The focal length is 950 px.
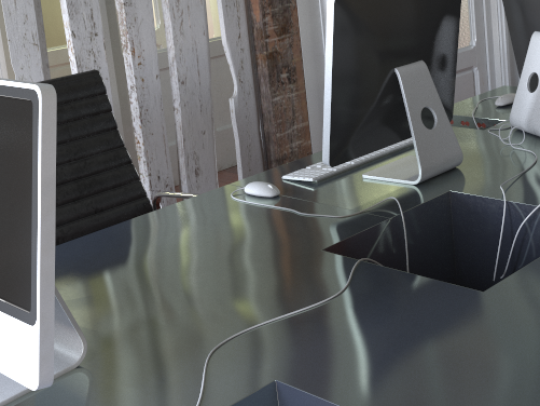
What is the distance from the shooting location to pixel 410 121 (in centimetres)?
227

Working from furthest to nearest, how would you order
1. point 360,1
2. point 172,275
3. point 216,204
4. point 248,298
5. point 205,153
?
1. point 205,153
2. point 216,204
3. point 360,1
4. point 172,275
5. point 248,298

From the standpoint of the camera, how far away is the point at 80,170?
8.61ft

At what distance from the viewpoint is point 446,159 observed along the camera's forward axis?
7.62 feet

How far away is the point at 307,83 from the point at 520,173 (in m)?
1.47

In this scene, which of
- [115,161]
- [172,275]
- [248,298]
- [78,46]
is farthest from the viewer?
[78,46]

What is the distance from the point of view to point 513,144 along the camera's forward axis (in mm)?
2523

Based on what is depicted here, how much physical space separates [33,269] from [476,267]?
1.19 metres

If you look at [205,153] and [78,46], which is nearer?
[78,46]

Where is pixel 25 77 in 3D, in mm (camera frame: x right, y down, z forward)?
(-723, -375, 2889)

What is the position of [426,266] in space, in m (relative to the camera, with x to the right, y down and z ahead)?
(0.36, 0.14, 2.20)

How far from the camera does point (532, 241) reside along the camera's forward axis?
208 cm

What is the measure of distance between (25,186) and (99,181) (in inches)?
51.7

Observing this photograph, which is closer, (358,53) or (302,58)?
(358,53)

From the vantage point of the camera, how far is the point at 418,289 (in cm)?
171

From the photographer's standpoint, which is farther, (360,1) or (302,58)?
(302,58)

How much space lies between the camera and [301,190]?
7.75ft

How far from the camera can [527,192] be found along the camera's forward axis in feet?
7.01

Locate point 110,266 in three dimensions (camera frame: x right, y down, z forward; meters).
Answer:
(-0.32, 0.12, 2.02)

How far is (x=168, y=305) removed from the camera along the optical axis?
5.88 ft

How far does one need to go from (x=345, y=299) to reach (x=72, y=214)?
3.61 ft

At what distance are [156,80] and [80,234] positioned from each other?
2.57 ft

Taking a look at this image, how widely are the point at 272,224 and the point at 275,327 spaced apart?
532 millimetres
